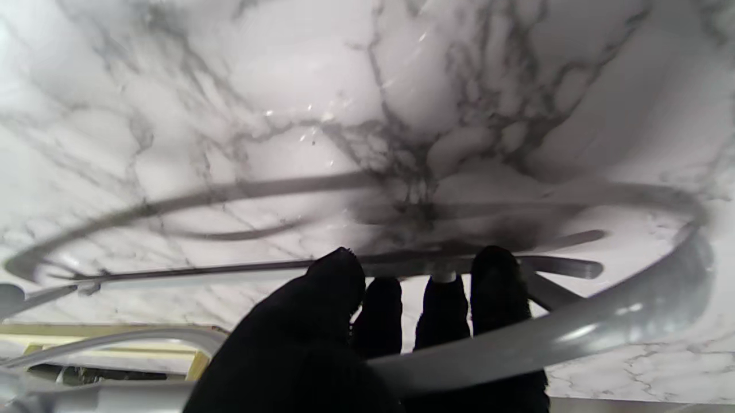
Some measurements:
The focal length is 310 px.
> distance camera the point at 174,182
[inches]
About 5 inches.
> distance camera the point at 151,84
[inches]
About 4 inches.
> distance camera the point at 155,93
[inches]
About 4 inches.
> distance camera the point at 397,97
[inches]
About 3 inches.
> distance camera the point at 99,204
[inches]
About 6 inches.
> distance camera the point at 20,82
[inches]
About 4 inches.
